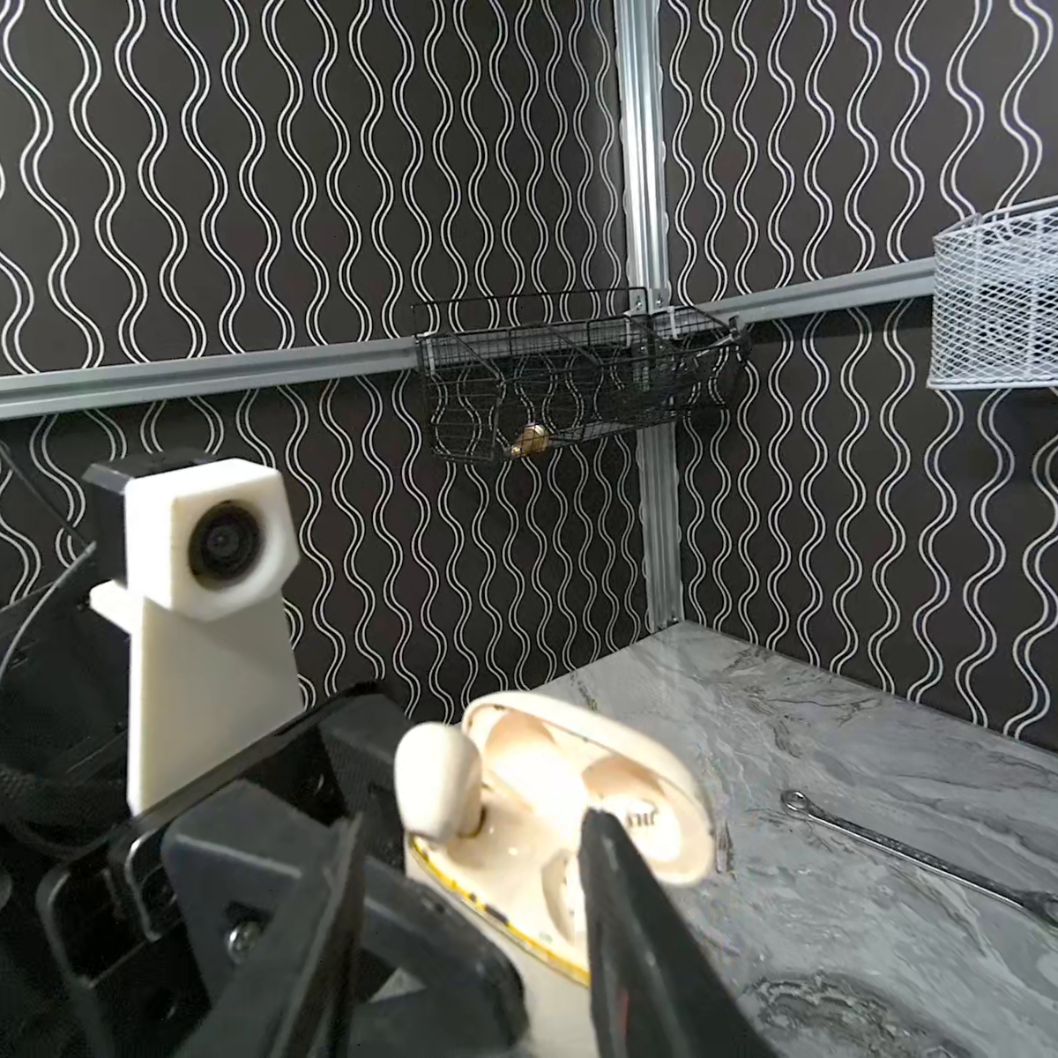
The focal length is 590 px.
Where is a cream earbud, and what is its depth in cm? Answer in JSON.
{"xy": [435, 765], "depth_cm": 10.1}
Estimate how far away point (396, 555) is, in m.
0.678
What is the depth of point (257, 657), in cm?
16.7
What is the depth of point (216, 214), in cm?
53.9
